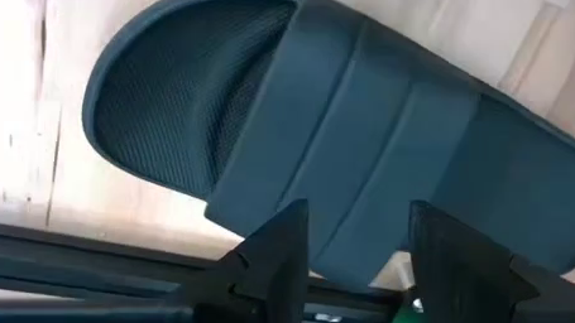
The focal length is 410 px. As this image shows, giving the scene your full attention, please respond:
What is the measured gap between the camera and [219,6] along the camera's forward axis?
142mm

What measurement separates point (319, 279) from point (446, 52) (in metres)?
0.140

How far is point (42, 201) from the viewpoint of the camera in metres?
0.203

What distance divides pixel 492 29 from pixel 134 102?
153mm

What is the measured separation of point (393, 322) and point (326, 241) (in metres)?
0.113

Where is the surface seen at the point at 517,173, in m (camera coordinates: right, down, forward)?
(0.114, 0.006, 0.191)

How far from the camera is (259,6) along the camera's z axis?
14.3cm

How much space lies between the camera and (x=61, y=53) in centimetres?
17.1

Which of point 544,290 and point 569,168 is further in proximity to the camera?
point 569,168

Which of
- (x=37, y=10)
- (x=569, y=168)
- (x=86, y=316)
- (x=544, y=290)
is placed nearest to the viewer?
(x=86, y=316)

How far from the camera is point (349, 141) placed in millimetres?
132

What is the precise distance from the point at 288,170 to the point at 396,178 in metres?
0.036

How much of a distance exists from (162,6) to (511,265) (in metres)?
0.130

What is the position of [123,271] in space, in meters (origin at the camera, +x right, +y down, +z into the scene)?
(-0.078, 0.053, 0.205)

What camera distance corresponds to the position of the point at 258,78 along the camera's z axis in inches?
6.32

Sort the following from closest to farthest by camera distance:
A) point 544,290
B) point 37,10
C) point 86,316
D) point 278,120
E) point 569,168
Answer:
point 86,316
point 544,290
point 278,120
point 37,10
point 569,168

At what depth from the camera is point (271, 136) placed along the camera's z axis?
13.6 cm

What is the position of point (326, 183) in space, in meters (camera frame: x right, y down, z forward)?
(0.014, 0.007, 0.138)

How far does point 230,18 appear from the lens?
0.145 metres

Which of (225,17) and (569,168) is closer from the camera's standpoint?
(225,17)

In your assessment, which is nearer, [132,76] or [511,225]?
[132,76]

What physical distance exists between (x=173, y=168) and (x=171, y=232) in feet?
0.187

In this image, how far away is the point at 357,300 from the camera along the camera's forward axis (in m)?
0.229
